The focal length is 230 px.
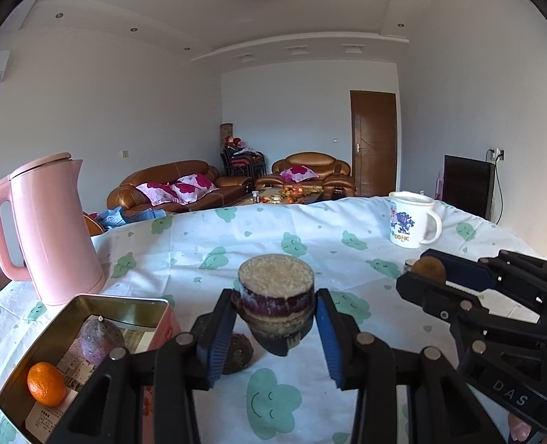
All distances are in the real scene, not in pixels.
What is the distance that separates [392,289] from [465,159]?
1.691 m

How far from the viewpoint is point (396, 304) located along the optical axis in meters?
0.243

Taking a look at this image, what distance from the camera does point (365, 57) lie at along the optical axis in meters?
3.284

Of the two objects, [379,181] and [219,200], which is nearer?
[219,200]

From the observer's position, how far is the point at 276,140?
4320 millimetres

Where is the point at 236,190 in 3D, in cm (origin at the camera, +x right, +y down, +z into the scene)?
(-51.7, -45.3, 322.7)

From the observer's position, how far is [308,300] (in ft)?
0.327

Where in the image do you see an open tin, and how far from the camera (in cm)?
(125,302), 20.4 cm

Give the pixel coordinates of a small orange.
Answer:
(47, 384)

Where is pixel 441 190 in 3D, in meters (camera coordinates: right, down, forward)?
(1.624, -0.338, 1.801)

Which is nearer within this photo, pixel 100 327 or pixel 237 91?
pixel 100 327

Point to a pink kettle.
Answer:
(51,235)

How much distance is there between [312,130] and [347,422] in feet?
14.574

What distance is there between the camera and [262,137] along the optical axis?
14.362ft

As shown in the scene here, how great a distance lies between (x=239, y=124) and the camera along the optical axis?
174.33 inches

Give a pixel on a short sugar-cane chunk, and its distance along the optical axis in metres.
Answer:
[276, 278], 0.104 metres

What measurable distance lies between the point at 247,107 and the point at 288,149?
1.246 metres

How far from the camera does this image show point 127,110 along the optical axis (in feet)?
7.487

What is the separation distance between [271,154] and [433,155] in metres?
2.968

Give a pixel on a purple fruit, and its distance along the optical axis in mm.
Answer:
[100, 339], 146 mm

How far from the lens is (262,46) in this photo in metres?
3.080

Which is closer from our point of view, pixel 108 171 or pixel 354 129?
pixel 108 171

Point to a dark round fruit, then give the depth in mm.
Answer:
[239, 354], 168 mm
